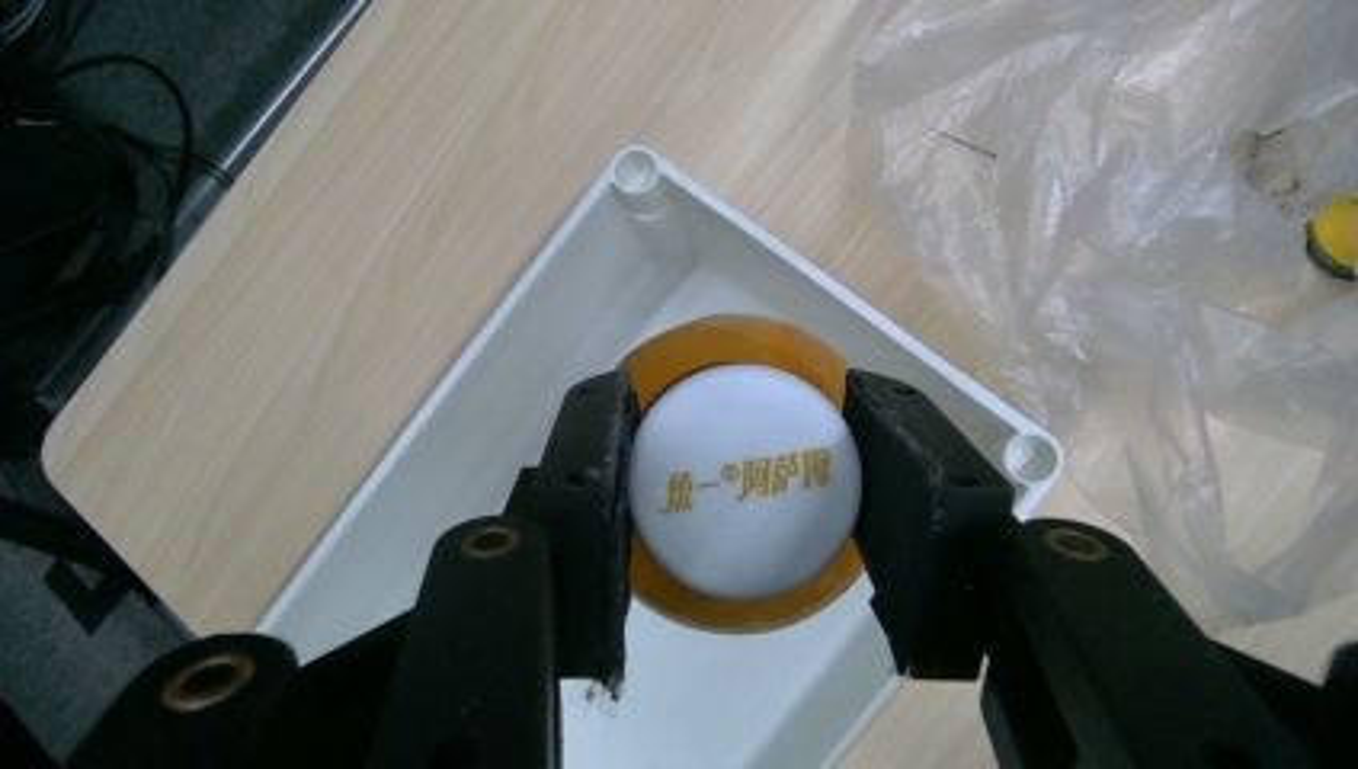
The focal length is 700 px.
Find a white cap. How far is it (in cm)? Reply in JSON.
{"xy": [747, 475], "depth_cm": 9.1}
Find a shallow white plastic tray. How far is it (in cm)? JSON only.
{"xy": [658, 261], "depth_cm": 32.8}
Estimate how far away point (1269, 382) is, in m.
0.222
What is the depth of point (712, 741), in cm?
31.5
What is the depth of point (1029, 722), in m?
0.066
